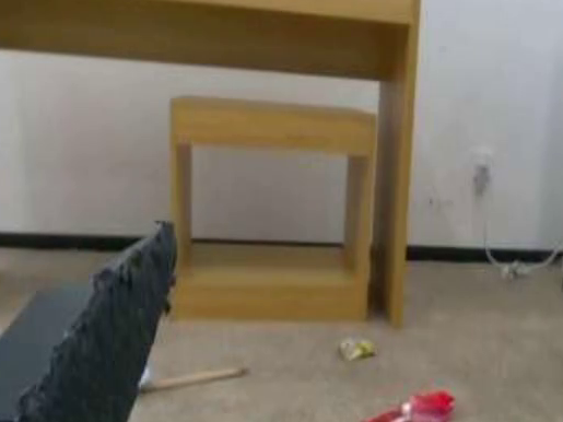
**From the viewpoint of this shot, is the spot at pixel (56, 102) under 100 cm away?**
Nope

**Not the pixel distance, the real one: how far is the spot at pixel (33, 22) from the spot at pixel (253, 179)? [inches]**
33.2 in

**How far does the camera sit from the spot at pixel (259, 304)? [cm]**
159.6 cm

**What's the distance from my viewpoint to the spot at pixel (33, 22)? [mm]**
1796 mm

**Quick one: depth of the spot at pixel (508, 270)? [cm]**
206.2 cm

